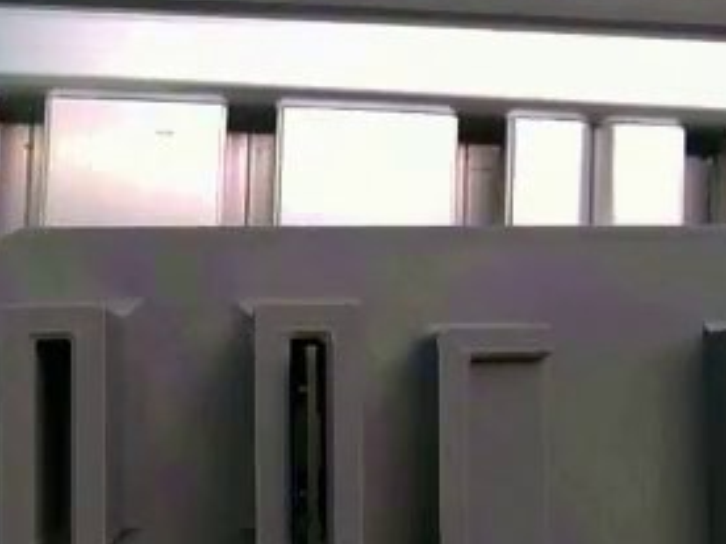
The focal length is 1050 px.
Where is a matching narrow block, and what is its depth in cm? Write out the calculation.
Pixel: (493, 366)
Edges: (440, 518), (548, 516)
Size in the image = √((548 − 440)² + (518 − 516)²) = 108 px
True size ≈ 1.8 cm
Depth = focal length × true size ÷ size in the image = 1050 × 1.8 ÷ 108 = 17.5 cm
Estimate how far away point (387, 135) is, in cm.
17.8
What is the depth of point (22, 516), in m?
0.148
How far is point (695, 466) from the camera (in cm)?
17.0
